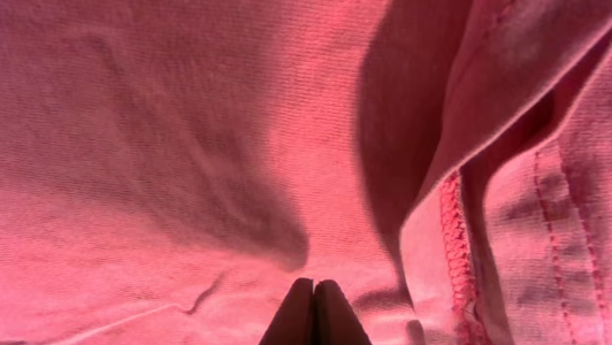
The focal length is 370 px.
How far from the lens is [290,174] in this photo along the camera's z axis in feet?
0.306

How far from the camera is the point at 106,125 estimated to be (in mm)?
90

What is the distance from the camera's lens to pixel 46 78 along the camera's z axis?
3.38 inches

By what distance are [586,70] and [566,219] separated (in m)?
0.032

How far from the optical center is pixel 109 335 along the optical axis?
13.9 centimetres

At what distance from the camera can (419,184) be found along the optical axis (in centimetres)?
9.2

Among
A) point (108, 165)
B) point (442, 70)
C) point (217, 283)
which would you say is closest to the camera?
point (442, 70)

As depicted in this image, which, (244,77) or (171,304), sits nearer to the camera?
(244,77)

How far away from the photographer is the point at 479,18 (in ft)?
0.200

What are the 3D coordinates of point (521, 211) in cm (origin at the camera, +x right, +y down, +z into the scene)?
(4.7, 0.8, 8.1)

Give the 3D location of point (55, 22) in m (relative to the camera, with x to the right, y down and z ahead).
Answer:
(-0.053, -0.032, 0.078)

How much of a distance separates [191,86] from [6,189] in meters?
0.066

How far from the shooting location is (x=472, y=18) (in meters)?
0.063

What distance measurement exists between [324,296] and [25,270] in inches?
4.03

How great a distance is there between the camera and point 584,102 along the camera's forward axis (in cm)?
7.3

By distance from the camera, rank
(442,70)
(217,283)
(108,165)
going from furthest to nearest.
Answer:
(217,283) > (108,165) > (442,70)

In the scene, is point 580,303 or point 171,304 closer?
point 580,303

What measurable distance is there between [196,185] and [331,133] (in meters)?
0.038

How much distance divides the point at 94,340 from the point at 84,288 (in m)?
0.031

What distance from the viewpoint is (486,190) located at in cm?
7.9

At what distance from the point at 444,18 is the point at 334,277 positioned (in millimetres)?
76

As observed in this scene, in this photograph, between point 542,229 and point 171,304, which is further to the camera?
point 171,304

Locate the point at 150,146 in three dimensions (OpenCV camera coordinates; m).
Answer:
(-0.038, -0.006, 0.092)
